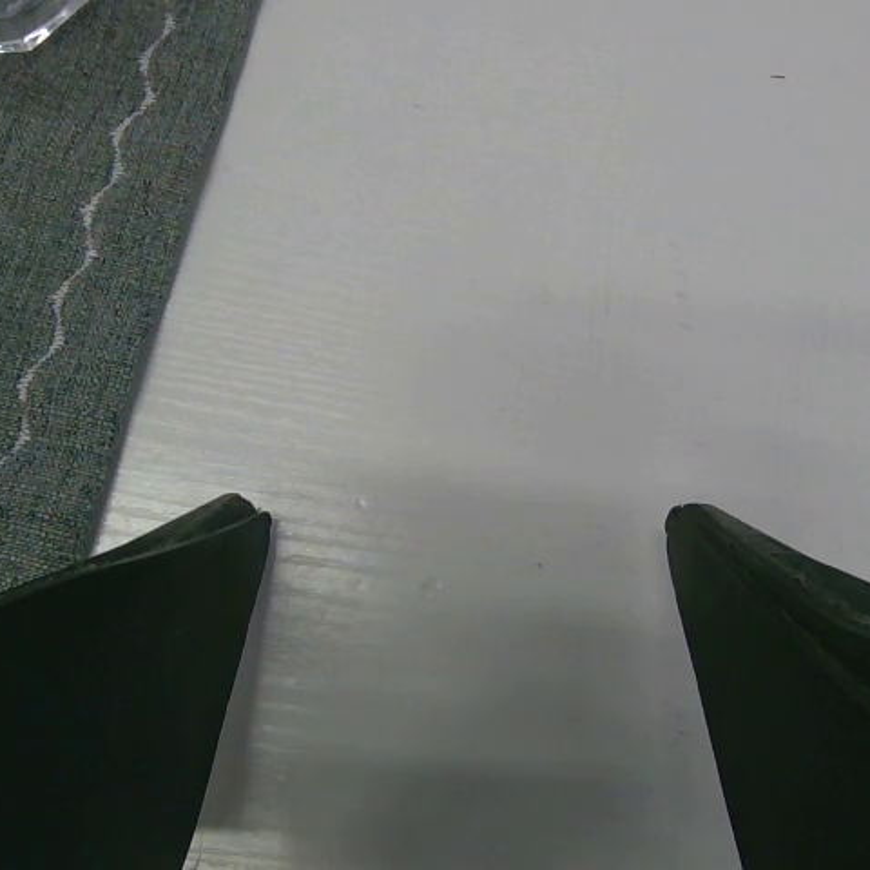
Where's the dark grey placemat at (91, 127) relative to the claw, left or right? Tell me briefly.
Hmm, left.
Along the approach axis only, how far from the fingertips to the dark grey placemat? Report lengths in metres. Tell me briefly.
The dark grey placemat is 0.086 m ahead.
